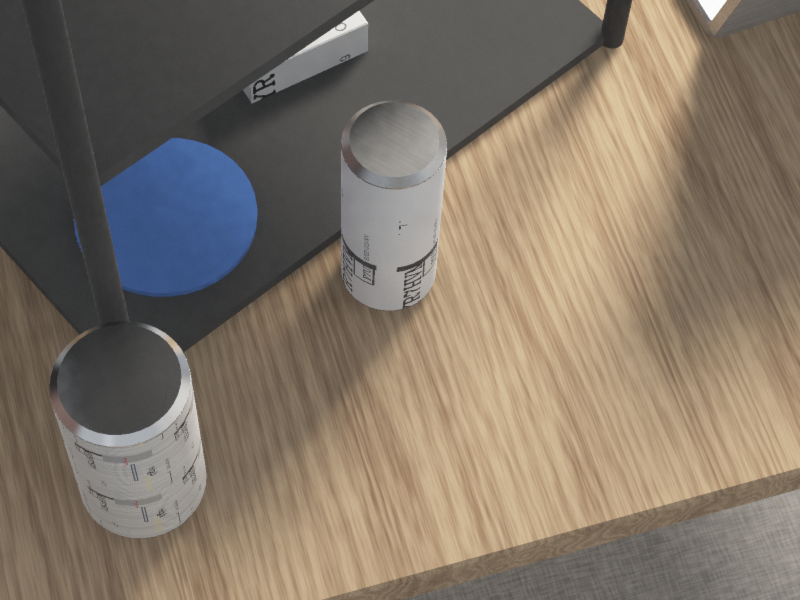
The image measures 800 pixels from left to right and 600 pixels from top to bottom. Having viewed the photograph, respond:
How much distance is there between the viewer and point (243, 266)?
3.345 feet

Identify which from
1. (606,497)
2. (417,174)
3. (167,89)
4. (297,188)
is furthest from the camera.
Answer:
(297,188)

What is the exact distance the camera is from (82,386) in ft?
2.806

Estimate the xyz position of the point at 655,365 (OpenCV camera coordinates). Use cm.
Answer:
(14.0, 3.6, 100.6)

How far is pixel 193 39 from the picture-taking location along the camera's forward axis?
2.793 feet

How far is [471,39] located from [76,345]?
0.354 m

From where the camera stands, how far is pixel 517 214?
1.052 m

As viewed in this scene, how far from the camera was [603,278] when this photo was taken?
1.032m

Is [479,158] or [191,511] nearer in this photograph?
[191,511]

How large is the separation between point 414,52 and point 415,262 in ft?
0.576

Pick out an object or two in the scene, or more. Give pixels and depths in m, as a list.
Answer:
- coaster [179,219]: 1.029 m

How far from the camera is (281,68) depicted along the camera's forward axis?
1060 millimetres

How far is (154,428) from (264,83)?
286 mm

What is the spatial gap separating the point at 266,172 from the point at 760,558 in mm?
1008

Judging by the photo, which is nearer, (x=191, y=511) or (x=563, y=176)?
(x=191, y=511)

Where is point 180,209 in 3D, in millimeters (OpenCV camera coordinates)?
(-124, -51, 1032)

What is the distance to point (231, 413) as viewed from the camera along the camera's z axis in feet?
3.233

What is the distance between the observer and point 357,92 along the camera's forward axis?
3.541 ft
